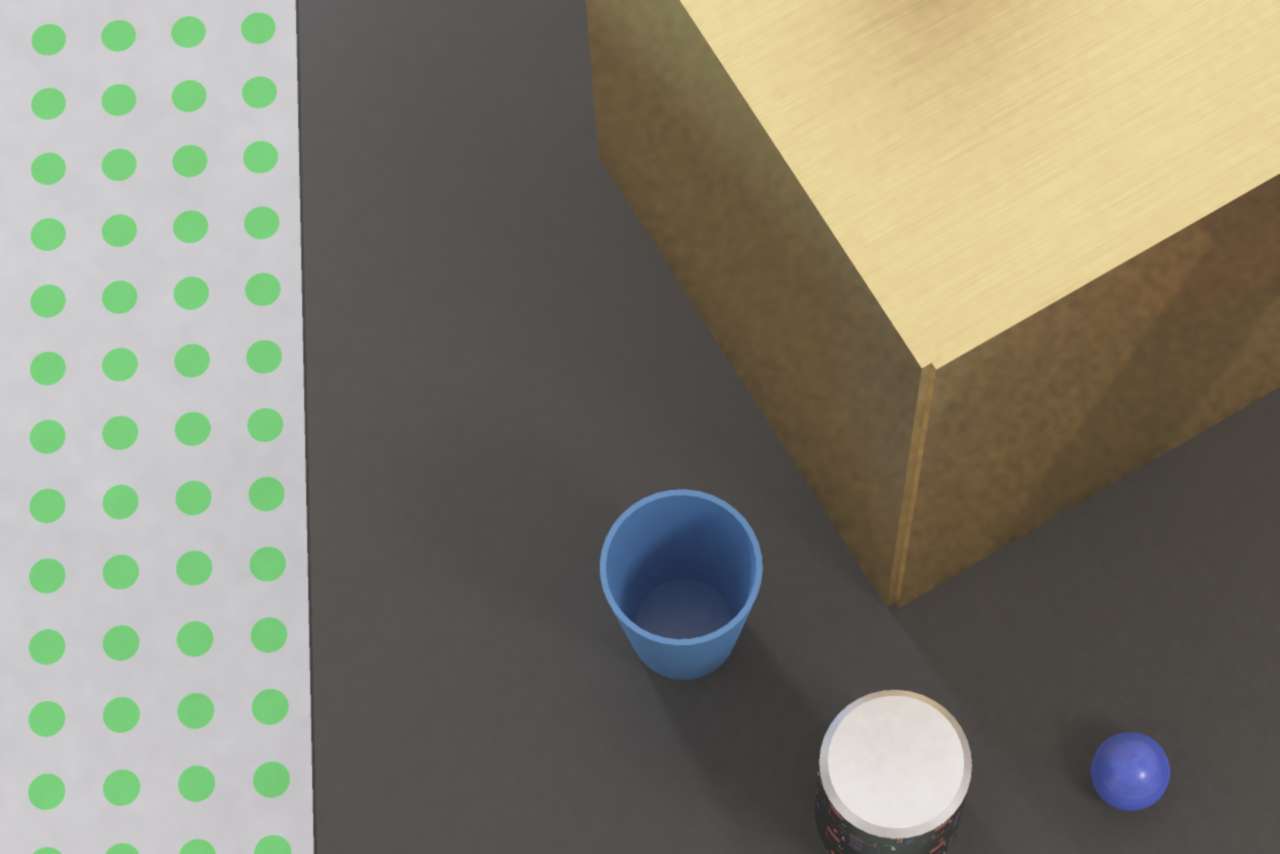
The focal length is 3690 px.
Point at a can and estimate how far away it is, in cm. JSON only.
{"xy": [892, 777], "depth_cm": 178.8}
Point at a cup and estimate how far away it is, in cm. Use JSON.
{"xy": [681, 579], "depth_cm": 193.3}
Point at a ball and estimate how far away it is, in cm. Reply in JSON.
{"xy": [1130, 771], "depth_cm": 185.9}
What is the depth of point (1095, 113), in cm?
161.7
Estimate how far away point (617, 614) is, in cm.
181.7
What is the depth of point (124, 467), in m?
2.908
